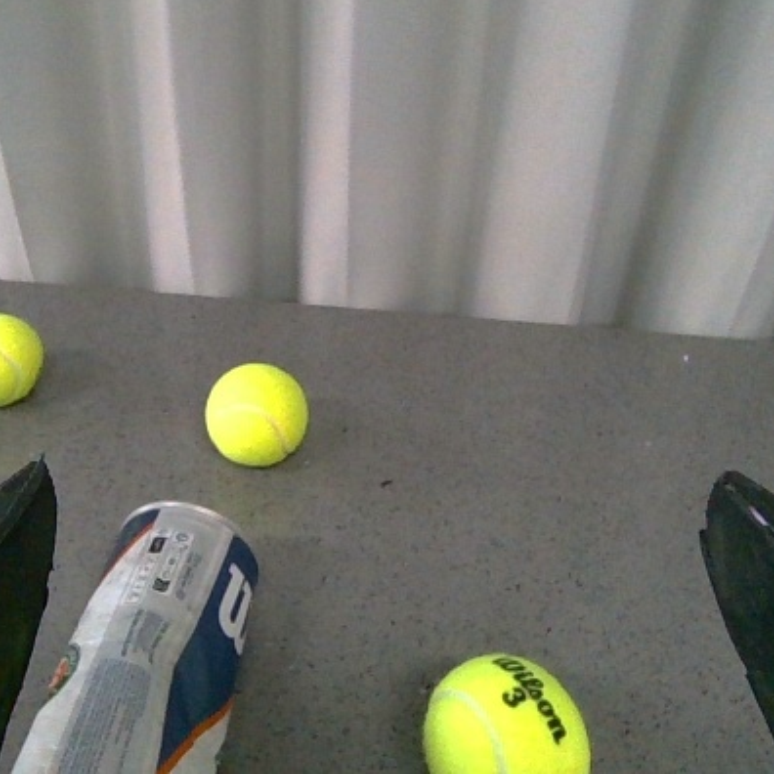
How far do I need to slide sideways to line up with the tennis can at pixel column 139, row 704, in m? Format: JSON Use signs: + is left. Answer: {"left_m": 0.072}
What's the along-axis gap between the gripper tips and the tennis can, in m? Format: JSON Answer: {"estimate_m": 0.109}
